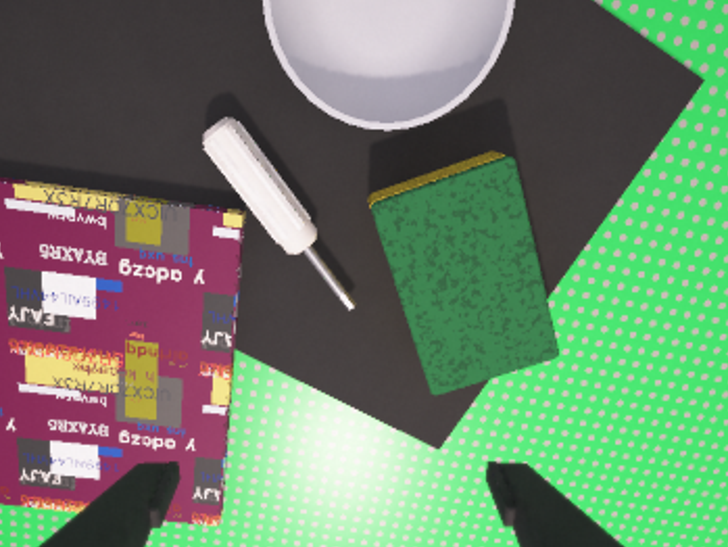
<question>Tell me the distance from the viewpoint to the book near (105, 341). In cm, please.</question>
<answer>32.2cm.</answer>
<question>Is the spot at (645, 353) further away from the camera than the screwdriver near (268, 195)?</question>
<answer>Yep.</answer>
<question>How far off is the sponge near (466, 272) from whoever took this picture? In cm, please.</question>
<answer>29.8cm.</answer>
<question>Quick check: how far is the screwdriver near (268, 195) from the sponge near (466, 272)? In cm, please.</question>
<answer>10.6cm.</answer>
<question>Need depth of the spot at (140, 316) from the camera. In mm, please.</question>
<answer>319mm.</answer>
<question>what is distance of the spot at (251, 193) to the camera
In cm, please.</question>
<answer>29.6cm.</answer>
